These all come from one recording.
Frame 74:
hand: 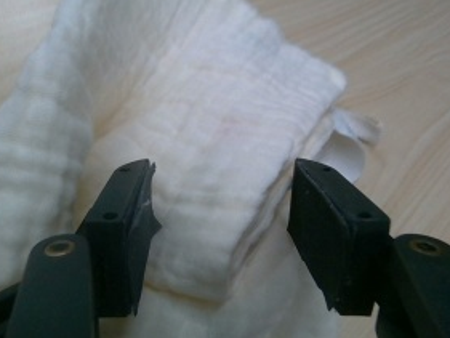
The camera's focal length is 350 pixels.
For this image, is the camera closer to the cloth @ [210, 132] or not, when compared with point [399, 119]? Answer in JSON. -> {"result": true}
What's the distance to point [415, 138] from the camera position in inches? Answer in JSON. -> {"result_in": 7.7}
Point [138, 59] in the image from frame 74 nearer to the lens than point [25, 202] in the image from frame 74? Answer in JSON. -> {"result": false}
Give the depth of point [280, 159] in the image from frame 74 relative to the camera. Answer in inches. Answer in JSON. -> {"result_in": 4.8}
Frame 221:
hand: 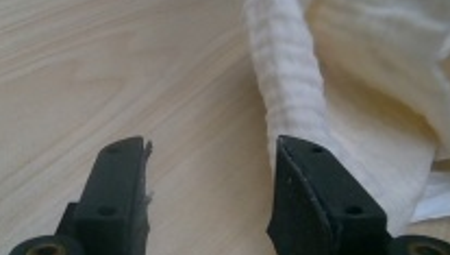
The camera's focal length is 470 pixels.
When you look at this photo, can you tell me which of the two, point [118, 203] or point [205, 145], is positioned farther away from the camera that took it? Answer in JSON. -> {"result": "point [205, 145]"}
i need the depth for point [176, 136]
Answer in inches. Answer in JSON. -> {"result_in": 8.0}
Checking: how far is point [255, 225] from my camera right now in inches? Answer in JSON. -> {"result_in": 7.3}
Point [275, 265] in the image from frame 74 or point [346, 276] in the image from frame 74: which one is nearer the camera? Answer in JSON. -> {"result": "point [346, 276] in the image from frame 74"}
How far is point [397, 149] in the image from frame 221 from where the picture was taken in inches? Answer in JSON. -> {"result_in": 9.3}
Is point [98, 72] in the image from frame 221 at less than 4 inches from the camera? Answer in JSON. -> {"result": false}
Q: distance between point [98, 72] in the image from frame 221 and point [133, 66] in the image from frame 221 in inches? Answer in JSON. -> {"result_in": 0.7}
